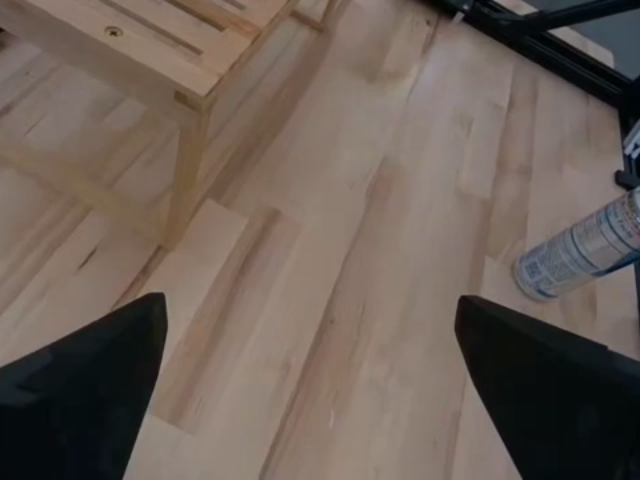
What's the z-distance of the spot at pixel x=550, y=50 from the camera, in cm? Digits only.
74.3

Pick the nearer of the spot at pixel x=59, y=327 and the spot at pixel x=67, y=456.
spot at pixel x=67, y=456

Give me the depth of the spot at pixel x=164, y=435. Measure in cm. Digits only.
27.5

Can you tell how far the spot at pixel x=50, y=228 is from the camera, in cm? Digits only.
31.0

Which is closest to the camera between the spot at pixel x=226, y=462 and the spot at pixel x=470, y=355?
spot at pixel x=470, y=355

